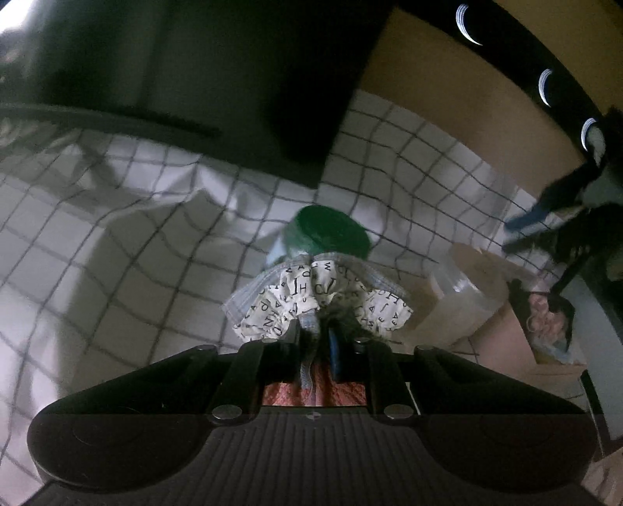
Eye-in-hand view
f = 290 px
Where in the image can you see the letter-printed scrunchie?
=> x=312, y=302
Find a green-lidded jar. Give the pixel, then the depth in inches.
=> x=331, y=230, 8.5 in
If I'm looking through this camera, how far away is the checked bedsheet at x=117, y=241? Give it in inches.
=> 7.5 in
